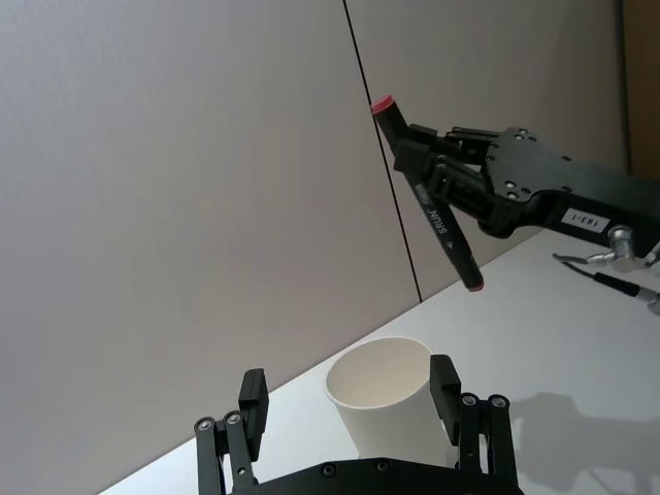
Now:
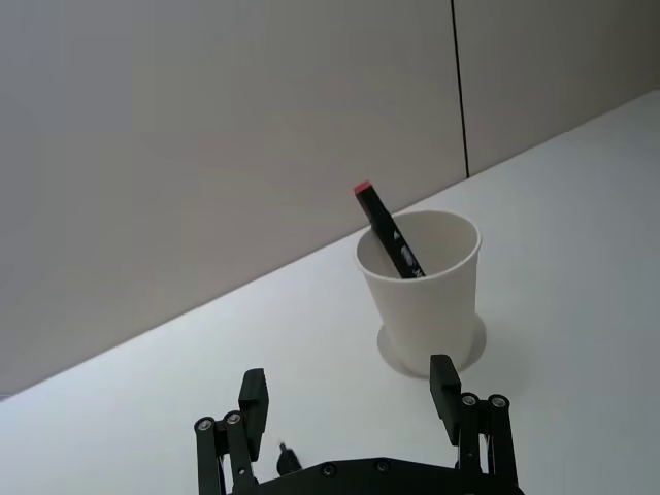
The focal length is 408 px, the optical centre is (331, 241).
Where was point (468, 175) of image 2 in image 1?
[421, 300]
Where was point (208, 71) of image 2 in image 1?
[184, 230]
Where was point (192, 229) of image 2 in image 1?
[165, 374]
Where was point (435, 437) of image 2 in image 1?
out of view
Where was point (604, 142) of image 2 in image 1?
[532, 261]
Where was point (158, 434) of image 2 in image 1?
out of view
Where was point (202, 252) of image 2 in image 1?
[174, 397]
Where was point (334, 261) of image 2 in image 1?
[305, 394]
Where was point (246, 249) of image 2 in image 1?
[219, 389]
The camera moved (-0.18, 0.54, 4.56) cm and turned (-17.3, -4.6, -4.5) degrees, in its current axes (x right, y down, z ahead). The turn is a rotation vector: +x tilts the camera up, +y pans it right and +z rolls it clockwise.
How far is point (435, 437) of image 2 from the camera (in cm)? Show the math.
Same point in image 1: out of view, so can't triangulate
Estimated depth ≈ 27.7 cm
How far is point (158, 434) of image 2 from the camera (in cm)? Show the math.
Same point in image 1: out of view, so can't triangulate
Estimated depth ≈ 33.0 cm
